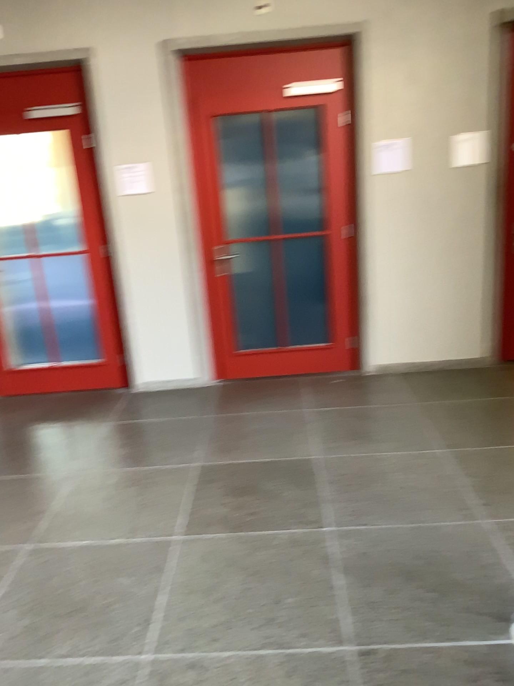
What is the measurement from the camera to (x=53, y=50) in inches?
152

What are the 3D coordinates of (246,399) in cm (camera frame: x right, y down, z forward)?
(-9, 43, 415)

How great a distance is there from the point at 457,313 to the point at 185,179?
2296mm

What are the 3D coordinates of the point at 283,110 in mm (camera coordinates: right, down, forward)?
(183, -1641, 4020)

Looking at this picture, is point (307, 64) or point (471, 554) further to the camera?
point (307, 64)

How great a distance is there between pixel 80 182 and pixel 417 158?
245cm

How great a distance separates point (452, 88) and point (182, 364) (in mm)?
2804

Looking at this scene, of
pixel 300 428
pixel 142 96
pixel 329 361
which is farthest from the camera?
pixel 329 361

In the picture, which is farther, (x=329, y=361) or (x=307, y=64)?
(x=329, y=361)

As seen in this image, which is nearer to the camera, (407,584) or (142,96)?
(407,584)

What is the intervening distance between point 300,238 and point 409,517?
2320 millimetres

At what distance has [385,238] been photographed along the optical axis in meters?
4.20

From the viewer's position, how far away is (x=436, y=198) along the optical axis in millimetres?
4117

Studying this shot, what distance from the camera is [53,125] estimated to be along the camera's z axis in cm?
405

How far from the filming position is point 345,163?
161 inches

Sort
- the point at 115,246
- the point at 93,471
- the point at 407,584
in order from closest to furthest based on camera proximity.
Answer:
the point at 407,584 < the point at 93,471 < the point at 115,246

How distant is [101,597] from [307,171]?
3116 mm

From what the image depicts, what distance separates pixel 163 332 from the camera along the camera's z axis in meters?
4.40

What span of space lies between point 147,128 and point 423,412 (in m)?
2.72

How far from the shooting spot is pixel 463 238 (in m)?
4.20

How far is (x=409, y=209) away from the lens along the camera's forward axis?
414cm

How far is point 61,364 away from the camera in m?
4.67

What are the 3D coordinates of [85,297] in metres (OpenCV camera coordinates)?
(-1.39, -0.35, 4.55)
